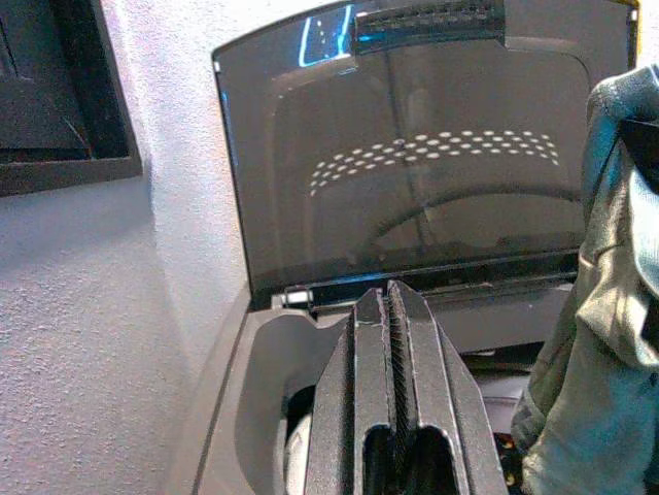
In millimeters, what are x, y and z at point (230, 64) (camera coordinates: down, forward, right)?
(-185, 426, -105)

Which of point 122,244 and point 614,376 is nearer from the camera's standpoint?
point 614,376

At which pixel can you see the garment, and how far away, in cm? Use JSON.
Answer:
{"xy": [597, 308], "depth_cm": 16.0}

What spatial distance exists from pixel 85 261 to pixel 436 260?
1.249ft

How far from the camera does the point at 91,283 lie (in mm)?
438

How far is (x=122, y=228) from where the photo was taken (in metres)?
0.524

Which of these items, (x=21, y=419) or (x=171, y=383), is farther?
(x=171, y=383)

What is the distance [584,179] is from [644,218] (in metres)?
0.032

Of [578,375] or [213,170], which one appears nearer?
[578,375]

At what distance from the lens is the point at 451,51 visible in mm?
426

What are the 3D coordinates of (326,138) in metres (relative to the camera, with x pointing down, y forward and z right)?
(-0.114, 0.445, -0.006)

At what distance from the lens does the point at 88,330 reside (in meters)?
0.421

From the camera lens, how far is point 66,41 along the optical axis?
501 mm

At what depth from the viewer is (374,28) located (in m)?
0.417

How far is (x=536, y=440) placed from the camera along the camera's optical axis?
0.716ft

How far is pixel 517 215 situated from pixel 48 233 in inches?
18.91

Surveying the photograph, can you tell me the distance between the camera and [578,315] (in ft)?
0.564

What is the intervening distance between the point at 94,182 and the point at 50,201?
0.252 ft
